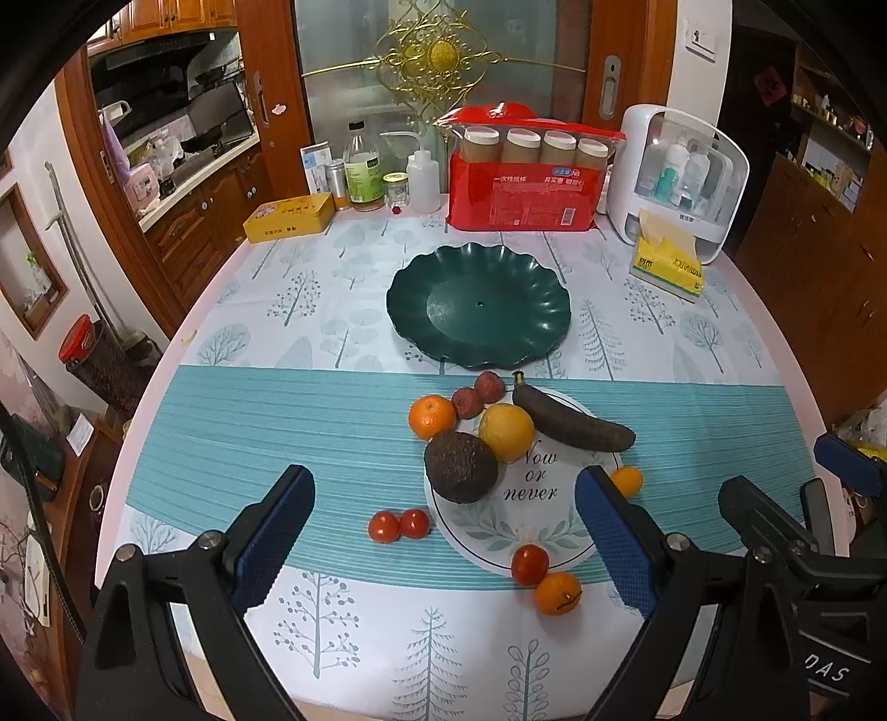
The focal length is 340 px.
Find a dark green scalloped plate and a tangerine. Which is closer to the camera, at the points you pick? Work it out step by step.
Dark green scalloped plate: at (422, 278), depth ≈ 47.8 cm
Tangerine: at (431, 416), depth ≈ 31.9 cm
Depths: 31.9 < 47.8
Answer: tangerine
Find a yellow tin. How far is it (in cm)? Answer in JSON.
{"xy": [289, 217], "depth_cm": 57.2}
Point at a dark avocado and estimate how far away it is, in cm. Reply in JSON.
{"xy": [462, 466], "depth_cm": 26.8}
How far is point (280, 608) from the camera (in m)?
0.23
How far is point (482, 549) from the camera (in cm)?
27.5
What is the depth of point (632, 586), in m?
0.07
